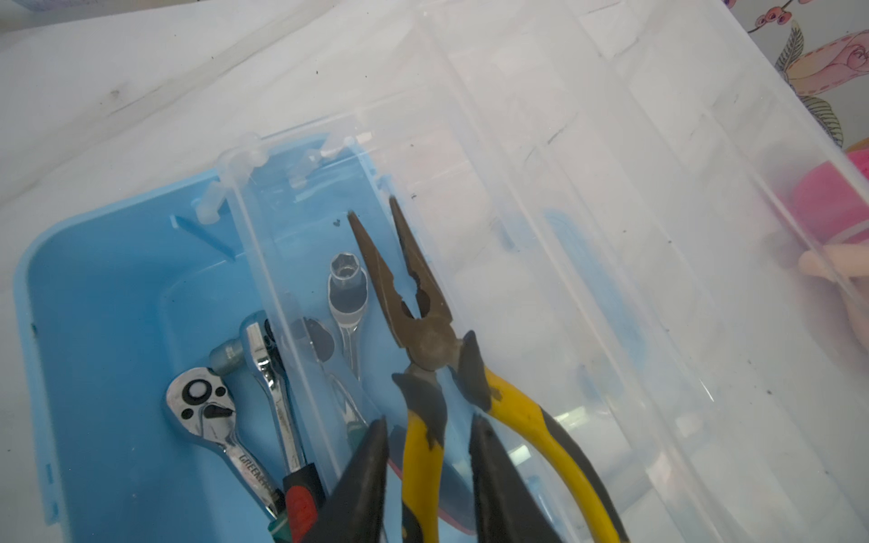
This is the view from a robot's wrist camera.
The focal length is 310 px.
(1) Do we move right or left to line up with the pliers seen at (487,385)? Answer in a sentence.
Solution: To bring the tool in line with the pliers seen at (487,385), nudge it right.
(2) Measured only along the gripper's pointing direction, how far away from the fingertips is the pliers seen at (487,385), in meters? Answer in a sentence.
Solution: Along the gripper's pointing direction, the pliers seen at (487,385) lie ahead of the fingertips by 0.005 m.
(3) In the wrist cam view, is the pliers seen at (487,385) up or down from where the gripper points, and by how much, in meters? Answer in a sentence.
Solution: Viewed through the wrist-mounted camera, the pliers seen at (487,385) are displaced vertically from the gripper's boresight by 0.016 m up.
